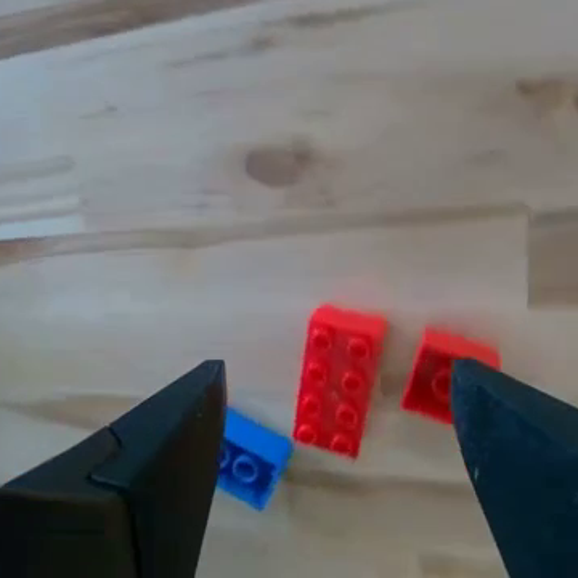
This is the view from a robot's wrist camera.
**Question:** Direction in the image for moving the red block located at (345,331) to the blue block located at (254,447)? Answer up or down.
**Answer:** Down

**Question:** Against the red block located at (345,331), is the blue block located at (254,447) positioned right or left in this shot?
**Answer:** Left

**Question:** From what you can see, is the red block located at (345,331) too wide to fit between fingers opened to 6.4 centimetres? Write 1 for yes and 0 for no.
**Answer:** 0

